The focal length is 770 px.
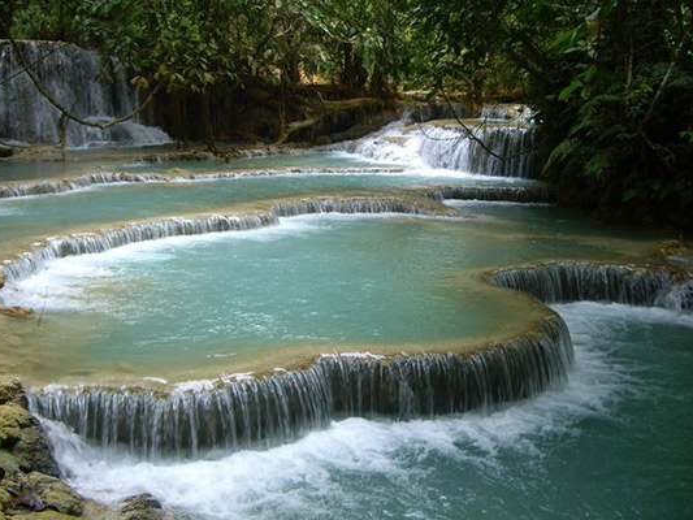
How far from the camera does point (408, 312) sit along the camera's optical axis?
24.5 ft

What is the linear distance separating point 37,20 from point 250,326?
1152cm

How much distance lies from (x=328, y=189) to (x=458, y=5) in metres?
8.64

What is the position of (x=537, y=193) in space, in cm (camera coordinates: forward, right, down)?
(1423, 349, -122)

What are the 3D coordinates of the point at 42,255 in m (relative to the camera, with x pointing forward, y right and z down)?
(9.06, -3.59, -0.05)

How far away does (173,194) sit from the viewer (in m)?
13.7

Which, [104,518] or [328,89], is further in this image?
[328,89]

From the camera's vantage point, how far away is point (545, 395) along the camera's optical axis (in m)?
6.77

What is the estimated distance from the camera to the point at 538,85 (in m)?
13.4

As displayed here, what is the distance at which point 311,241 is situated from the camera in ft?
35.1

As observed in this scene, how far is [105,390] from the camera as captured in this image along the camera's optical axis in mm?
5495

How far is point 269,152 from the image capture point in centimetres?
2097

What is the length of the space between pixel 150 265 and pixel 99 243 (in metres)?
1.09

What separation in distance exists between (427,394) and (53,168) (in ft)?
41.1

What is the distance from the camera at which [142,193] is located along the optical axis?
1374cm

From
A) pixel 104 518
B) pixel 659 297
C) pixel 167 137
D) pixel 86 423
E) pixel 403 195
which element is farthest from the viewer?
pixel 167 137

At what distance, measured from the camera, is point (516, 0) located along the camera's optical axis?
5.17 metres

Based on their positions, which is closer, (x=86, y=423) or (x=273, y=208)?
(x=86, y=423)

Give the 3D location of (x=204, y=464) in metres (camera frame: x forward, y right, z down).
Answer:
(5.44, -1.00, 1.45)

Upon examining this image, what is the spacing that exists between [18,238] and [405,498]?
656 centimetres

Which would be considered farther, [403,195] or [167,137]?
[167,137]

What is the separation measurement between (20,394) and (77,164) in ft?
40.9

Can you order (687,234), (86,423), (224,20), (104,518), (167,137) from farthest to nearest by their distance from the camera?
1. (167,137)
2. (687,234)
3. (224,20)
4. (86,423)
5. (104,518)
